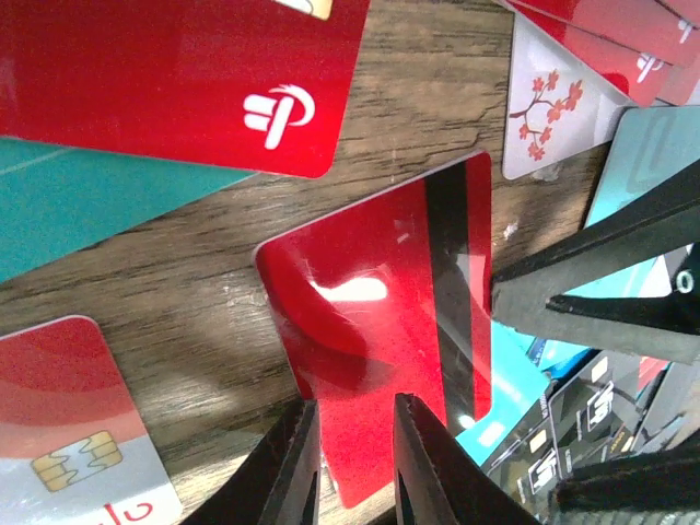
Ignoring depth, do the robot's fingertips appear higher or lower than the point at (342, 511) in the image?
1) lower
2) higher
2
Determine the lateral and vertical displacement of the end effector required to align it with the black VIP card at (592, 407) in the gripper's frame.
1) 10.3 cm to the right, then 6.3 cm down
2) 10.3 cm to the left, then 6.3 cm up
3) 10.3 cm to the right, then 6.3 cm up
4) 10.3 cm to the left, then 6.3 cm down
1
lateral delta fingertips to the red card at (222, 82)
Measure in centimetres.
1.8 cm to the left.
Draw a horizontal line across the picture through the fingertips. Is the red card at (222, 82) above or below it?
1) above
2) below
1
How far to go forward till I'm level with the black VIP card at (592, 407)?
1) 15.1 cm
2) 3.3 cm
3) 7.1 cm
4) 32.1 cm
3
